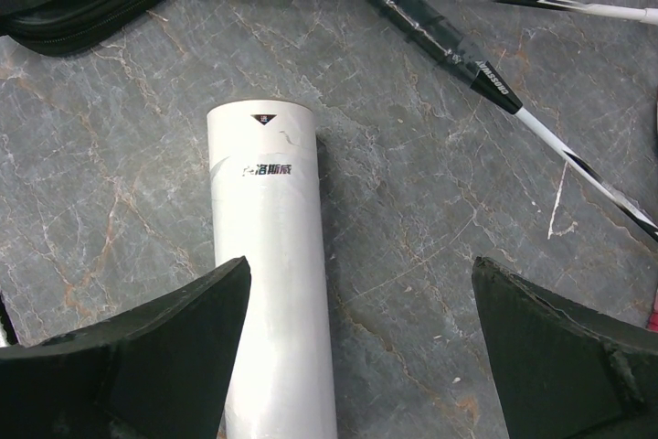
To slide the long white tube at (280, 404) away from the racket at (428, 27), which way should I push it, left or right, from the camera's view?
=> left
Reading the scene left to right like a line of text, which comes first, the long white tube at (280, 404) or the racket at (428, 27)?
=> the long white tube
